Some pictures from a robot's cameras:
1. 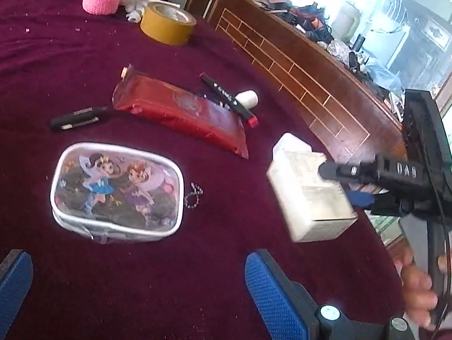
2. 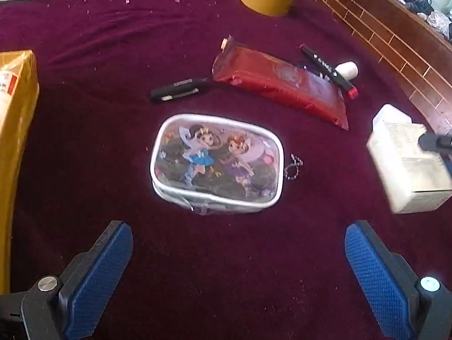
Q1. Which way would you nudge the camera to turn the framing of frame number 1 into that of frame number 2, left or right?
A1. Left

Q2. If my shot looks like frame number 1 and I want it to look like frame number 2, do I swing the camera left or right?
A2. Left

